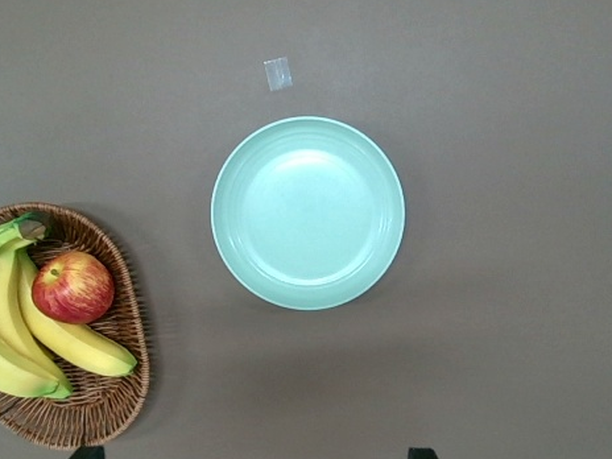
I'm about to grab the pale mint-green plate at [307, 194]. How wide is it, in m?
My estimate is 0.197 m.
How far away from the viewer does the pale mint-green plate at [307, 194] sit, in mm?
Depth: 538 mm.
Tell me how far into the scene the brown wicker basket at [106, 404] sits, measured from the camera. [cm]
It's roughly 58.4 cm from the lens.
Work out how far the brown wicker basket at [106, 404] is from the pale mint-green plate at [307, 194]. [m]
Best guess: 0.331 m.
